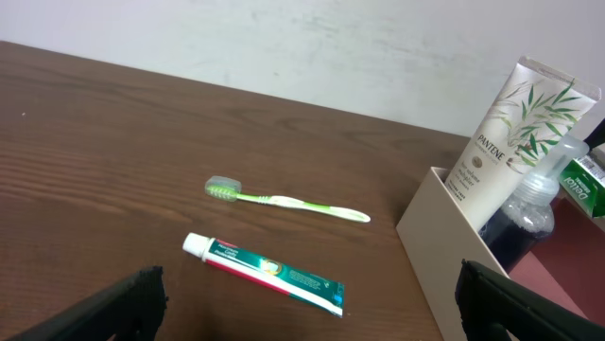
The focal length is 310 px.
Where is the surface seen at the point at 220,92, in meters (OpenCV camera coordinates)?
(-0.153, -0.142, 0.553)

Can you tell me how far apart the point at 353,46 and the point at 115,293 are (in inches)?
21.47

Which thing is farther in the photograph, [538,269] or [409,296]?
[538,269]

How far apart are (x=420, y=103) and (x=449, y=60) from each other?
9.4 centimetres

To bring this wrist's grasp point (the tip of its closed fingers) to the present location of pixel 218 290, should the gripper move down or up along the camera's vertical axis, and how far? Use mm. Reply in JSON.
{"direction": "down", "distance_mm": 64}

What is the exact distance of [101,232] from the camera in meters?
0.267

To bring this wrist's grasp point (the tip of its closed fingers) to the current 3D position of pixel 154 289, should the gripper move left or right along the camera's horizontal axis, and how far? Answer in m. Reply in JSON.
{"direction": "left", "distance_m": 0.043}

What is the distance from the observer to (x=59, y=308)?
0.693 feet

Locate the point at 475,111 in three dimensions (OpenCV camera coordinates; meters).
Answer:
(0.350, -0.124, 0.631)

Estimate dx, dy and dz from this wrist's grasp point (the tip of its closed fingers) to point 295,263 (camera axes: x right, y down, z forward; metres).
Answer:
(-0.009, 0.053, 0.195)

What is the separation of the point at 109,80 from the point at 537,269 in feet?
2.165

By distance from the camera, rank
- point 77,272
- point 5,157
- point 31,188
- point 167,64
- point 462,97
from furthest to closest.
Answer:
point 462,97
point 167,64
point 5,157
point 31,188
point 77,272

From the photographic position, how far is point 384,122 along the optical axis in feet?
2.038

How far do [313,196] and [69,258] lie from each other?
24.4 cm

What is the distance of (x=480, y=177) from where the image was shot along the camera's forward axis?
25.6 centimetres

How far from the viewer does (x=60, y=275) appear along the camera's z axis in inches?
9.05

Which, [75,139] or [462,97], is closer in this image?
[75,139]

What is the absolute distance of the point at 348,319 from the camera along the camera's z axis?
257 mm

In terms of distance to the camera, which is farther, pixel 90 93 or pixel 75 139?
pixel 90 93

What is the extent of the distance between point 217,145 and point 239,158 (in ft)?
0.130

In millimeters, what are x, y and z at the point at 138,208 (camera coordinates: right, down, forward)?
(-163, 37, 298)

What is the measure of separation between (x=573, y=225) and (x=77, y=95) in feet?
2.154

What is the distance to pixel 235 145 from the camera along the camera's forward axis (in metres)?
0.428

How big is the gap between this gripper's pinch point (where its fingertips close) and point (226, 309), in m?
0.173

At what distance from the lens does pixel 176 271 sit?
255 millimetres

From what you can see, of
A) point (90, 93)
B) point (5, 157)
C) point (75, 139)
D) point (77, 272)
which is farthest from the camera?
point (90, 93)

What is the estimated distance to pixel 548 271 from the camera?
1.191ft
